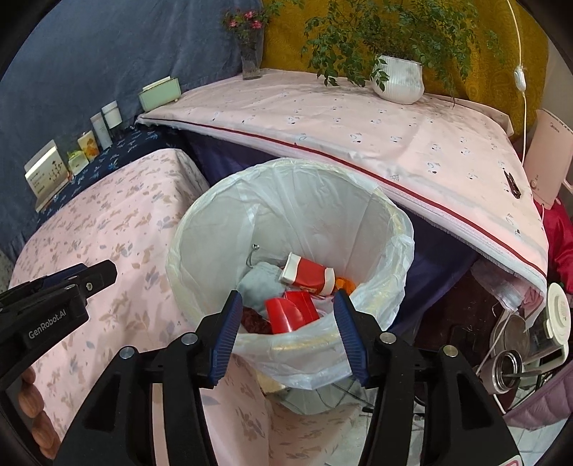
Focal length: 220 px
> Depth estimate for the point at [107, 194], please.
About 35.3 centimetres from the camera.
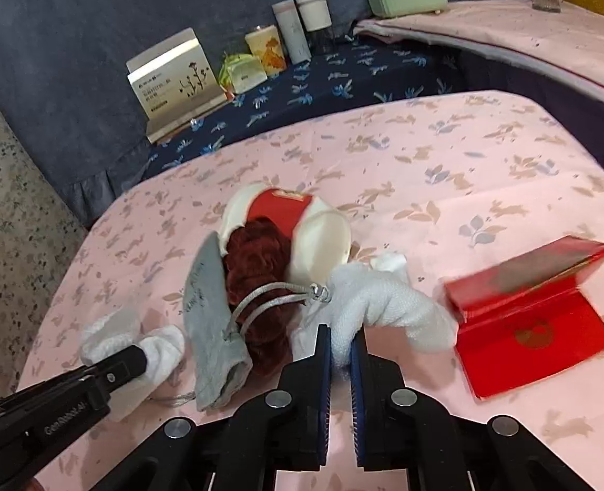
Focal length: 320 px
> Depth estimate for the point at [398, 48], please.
About 68.3 centimetres from the camera.
